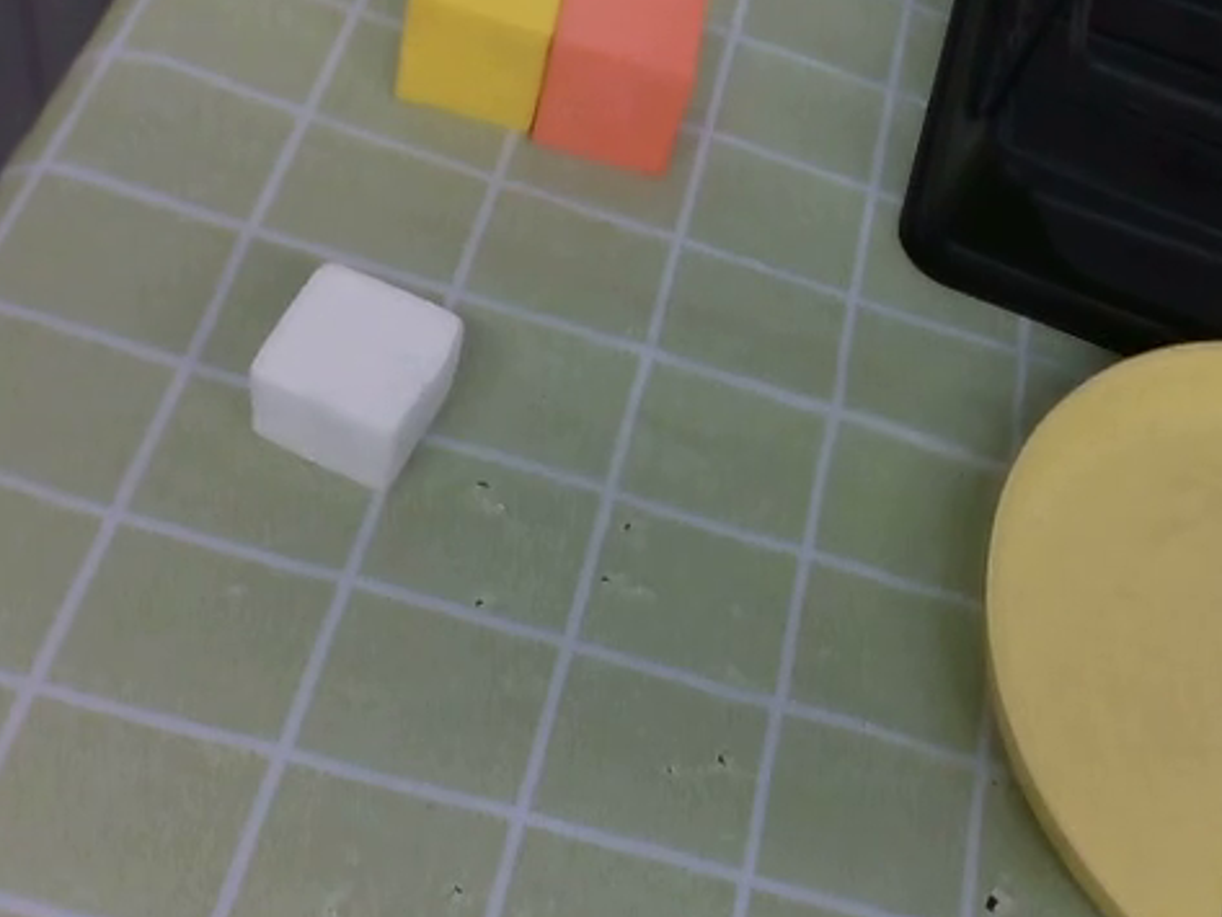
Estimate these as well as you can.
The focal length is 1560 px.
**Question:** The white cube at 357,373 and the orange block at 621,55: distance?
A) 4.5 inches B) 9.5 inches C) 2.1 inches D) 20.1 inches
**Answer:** A) 4.5 inches

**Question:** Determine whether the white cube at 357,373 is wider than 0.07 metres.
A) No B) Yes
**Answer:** A) No

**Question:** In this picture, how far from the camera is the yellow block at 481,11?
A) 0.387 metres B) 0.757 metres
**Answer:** A) 0.387 metres

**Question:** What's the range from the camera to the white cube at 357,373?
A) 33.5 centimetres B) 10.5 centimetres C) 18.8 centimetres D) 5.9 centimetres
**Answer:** A) 33.5 centimetres

